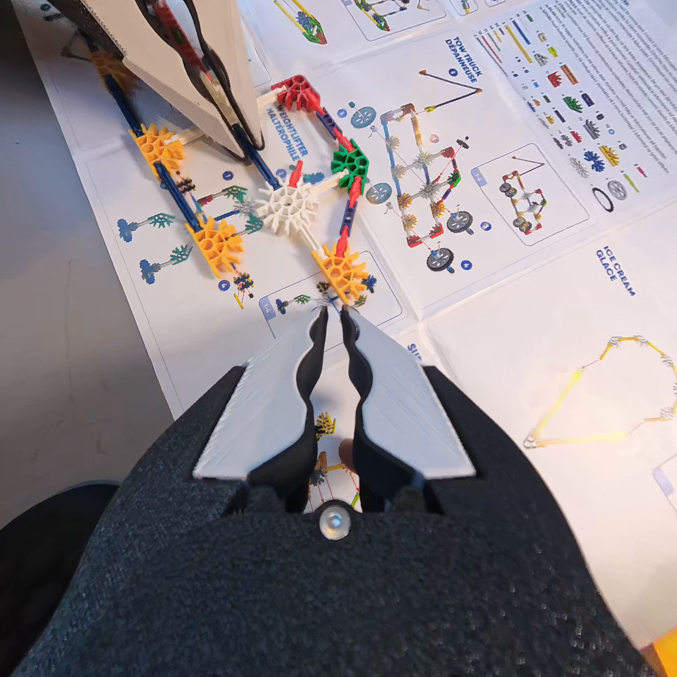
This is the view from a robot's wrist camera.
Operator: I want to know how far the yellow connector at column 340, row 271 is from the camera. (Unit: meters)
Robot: 0.164 meters
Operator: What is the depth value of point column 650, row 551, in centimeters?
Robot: 14.5 centimeters
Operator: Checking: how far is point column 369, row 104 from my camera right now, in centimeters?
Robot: 19.7 centimeters
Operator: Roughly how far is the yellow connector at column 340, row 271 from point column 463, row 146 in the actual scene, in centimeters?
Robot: 12.8 centimeters
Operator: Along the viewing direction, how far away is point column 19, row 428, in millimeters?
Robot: 146 millimeters
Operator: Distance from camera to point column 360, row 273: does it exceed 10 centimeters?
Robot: yes
